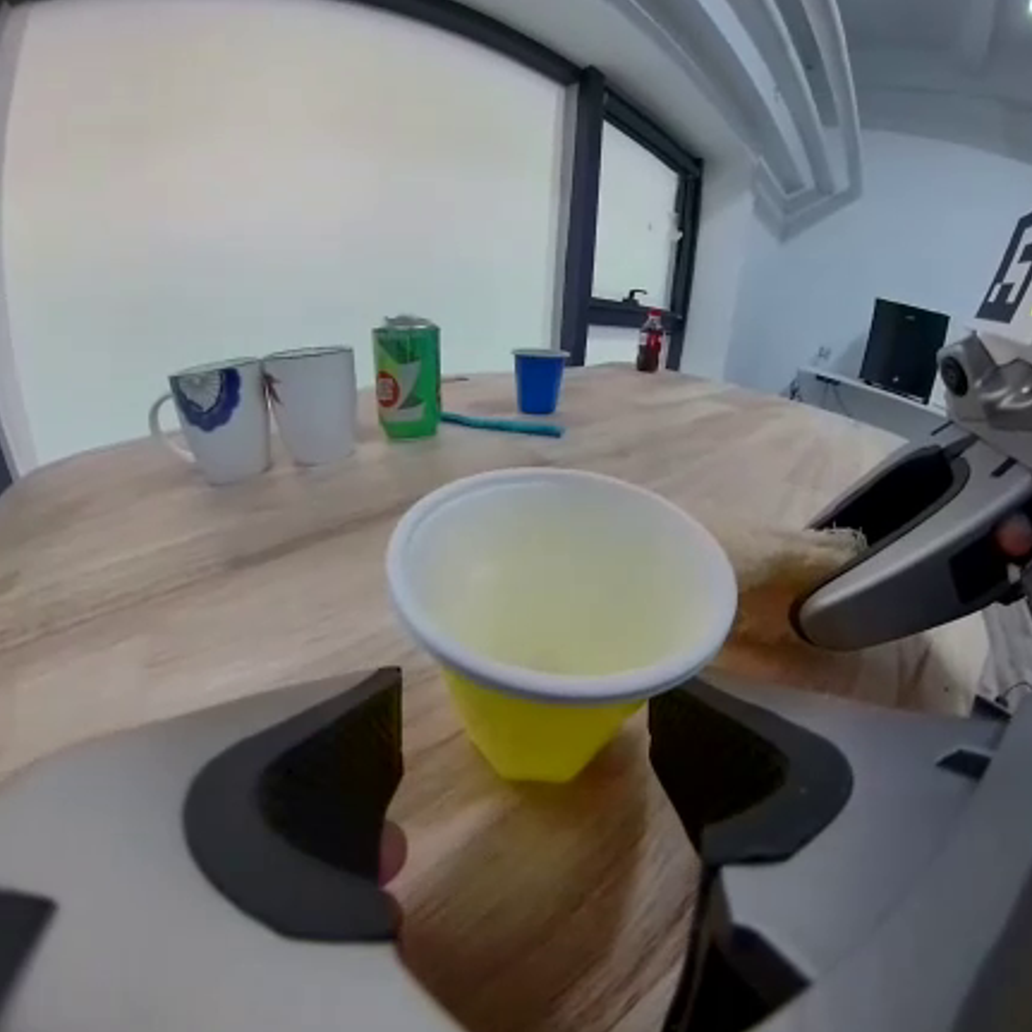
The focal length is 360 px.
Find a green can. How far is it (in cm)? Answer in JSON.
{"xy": [405, 345], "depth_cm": 29.8}
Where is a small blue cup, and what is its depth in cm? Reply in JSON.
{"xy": [539, 367], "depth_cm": 41.7}
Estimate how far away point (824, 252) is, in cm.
171.7
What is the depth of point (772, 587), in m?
0.128
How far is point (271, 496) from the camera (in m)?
0.235
